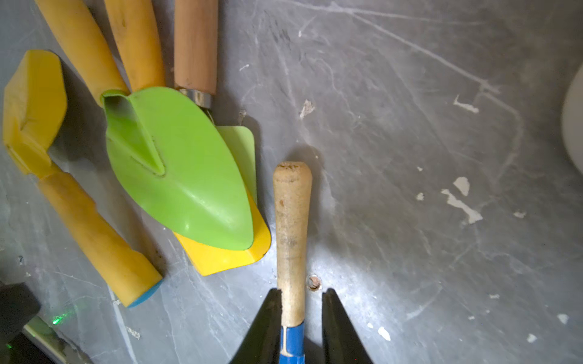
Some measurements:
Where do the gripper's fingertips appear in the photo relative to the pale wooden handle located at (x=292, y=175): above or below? below
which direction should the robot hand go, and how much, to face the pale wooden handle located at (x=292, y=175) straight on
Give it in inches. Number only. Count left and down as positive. [0.1, -1.7]
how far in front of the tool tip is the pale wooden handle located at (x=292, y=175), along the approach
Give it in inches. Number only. 1.5
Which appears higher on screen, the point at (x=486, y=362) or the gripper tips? the gripper tips
